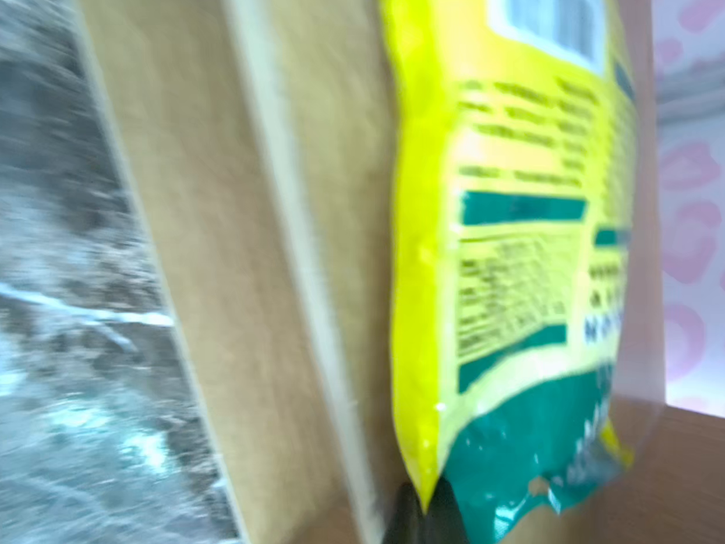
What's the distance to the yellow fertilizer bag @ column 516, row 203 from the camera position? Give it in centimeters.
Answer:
~8.3 centimeters.
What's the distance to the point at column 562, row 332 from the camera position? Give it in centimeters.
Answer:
~9.8 centimeters.
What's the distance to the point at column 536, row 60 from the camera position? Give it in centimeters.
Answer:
~8.1 centimeters.
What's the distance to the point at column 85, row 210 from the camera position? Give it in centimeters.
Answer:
~21.0 centimeters.
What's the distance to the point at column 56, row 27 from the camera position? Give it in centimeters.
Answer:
~20.4 centimeters.
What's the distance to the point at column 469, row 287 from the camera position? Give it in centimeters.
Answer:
~8.0 centimeters.
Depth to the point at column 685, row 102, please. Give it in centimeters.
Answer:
~34.7 centimeters.
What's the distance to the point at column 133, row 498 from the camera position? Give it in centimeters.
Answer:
~22.2 centimeters.
